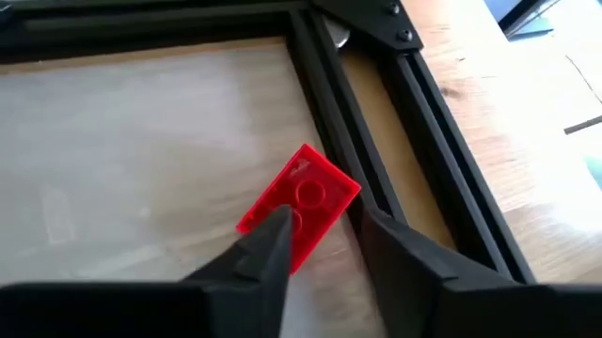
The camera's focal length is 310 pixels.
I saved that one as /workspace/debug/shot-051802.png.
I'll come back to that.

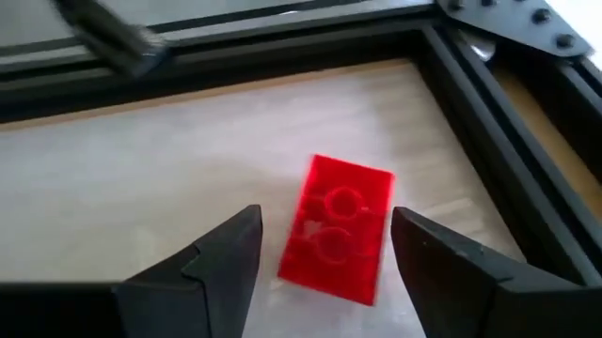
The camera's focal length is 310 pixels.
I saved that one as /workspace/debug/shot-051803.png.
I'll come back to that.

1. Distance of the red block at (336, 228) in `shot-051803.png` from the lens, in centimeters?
approximately 11.5cm
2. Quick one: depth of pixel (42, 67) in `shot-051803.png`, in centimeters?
approximately 15.5cm
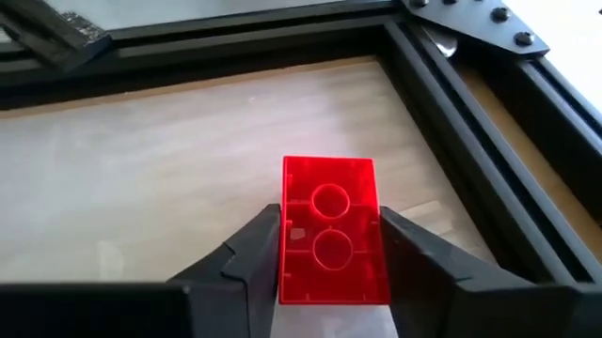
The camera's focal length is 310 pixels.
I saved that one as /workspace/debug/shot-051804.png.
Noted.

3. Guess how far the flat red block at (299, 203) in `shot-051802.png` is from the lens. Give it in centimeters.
approximately 13.0cm
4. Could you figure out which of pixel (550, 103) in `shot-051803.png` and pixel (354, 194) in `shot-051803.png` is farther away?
pixel (550, 103) in `shot-051803.png`
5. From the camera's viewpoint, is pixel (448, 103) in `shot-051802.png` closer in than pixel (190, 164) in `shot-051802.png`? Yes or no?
no
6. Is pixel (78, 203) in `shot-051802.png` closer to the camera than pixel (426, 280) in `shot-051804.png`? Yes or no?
no
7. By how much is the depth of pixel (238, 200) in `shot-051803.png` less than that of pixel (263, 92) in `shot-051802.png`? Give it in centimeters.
4.4cm
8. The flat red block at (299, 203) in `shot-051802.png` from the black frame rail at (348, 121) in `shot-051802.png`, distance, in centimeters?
approximately 6.6cm
